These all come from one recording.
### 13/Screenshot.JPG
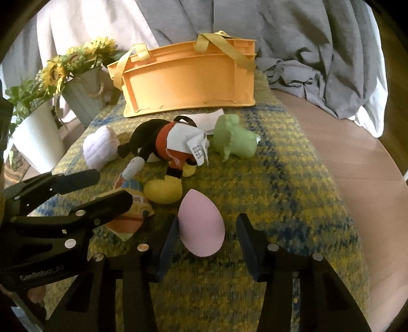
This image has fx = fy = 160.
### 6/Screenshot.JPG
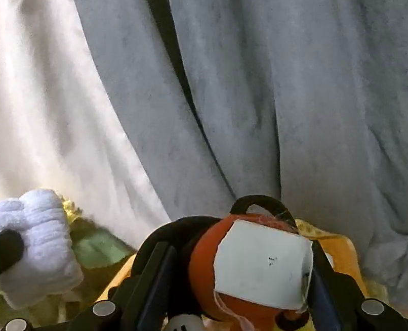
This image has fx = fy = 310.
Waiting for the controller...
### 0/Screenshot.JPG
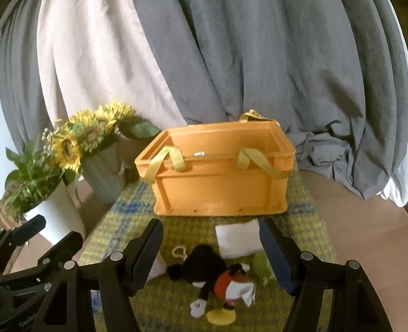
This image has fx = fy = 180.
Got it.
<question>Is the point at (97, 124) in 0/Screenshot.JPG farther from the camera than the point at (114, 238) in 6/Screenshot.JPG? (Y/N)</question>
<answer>N</answer>
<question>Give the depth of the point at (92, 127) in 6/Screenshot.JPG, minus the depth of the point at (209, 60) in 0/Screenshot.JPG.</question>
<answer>0.105 m</answer>
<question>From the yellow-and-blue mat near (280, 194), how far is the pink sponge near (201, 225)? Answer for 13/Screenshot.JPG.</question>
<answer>0.096 m</answer>
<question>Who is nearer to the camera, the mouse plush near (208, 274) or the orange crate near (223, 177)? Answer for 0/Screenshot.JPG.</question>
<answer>The mouse plush</answer>
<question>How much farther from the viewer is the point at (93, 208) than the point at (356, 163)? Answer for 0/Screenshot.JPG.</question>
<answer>0.111 m</answer>
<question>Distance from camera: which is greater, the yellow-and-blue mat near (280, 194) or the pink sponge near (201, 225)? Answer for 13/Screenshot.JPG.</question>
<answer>The yellow-and-blue mat</answer>
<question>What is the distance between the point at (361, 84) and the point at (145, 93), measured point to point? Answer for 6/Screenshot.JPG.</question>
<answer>0.265 m</answer>
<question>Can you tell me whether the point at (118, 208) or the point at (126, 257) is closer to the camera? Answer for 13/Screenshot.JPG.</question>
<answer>The point at (126, 257)</answer>
